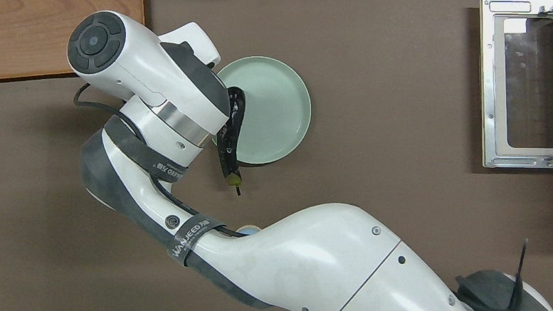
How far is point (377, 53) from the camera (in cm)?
85.9
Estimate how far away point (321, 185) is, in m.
0.840
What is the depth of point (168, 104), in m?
0.485
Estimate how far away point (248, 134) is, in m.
0.844
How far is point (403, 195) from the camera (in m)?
0.841
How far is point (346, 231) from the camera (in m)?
0.414
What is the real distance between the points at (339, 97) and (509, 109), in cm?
29.1
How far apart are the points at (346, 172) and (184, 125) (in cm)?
42.9
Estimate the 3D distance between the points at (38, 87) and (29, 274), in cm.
31.5
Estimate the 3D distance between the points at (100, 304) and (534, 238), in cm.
74.6
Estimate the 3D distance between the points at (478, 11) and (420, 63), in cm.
13.2
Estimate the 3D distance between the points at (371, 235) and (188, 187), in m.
0.480
